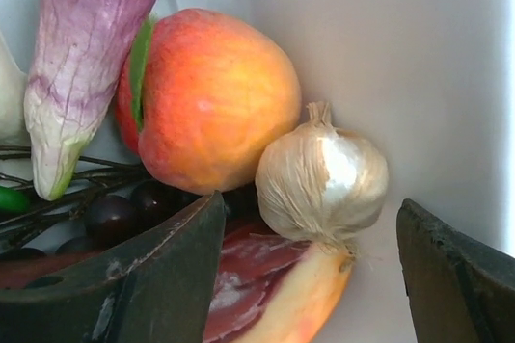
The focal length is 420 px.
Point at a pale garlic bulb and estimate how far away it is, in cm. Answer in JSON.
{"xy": [322, 173], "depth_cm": 12.8}
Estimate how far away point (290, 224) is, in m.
0.14
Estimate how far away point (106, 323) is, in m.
0.07
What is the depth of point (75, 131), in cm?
14.6
